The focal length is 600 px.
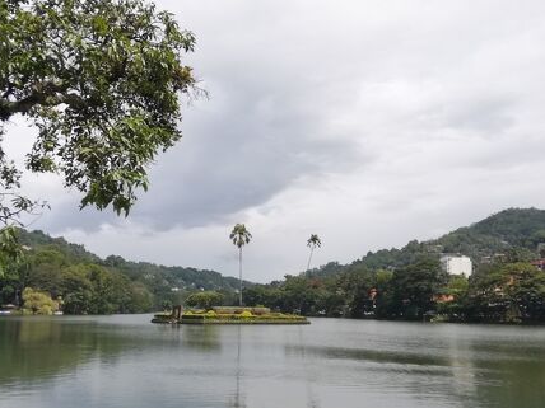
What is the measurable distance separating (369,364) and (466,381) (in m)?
7.08

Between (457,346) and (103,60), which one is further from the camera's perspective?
(457,346)

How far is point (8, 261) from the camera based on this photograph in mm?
6039

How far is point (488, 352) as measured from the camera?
40366 mm

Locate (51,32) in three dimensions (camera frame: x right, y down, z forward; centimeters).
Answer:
(-244, -190, 675)

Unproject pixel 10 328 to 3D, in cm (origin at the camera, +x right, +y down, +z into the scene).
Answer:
(-2611, 1247, 6111)

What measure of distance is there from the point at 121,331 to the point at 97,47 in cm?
5765

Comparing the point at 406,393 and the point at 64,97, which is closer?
the point at 64,97

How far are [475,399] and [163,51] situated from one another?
18562mm

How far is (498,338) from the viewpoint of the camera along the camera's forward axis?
5601 centimetres

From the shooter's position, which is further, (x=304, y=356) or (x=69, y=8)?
(x=304, y=356)

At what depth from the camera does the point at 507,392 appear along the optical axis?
910 inches

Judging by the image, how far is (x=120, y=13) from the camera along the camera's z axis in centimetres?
785

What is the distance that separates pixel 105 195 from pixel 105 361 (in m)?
26.5

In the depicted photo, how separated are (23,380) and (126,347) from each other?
53.5 ft

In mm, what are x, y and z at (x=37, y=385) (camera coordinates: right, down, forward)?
(-8633, 6700, 22474)

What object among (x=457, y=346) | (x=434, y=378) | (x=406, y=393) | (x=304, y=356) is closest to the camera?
(x=406, y=393)

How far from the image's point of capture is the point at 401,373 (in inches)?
1130

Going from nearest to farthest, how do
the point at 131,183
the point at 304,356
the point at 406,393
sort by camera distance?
1. the point at 131,183
2. the point at 406,393
3. the point at 304,356

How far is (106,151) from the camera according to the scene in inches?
265

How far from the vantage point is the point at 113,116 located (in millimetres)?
7437

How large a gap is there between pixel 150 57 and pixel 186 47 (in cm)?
83

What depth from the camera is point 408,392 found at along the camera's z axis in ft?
75.1
